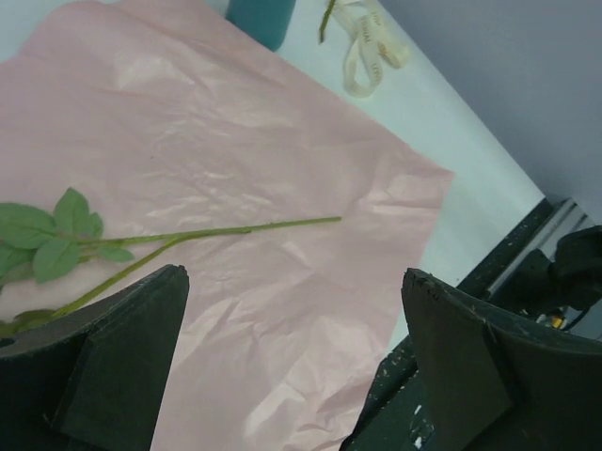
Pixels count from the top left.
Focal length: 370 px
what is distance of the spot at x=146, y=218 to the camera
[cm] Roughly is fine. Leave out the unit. 40
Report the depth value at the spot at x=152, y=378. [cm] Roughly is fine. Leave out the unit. 11
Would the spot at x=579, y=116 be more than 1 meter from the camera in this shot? nope
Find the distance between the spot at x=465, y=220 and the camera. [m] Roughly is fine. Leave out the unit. 0.60
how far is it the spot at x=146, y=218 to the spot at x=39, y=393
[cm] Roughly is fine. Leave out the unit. 36
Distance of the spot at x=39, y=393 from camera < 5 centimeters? nope
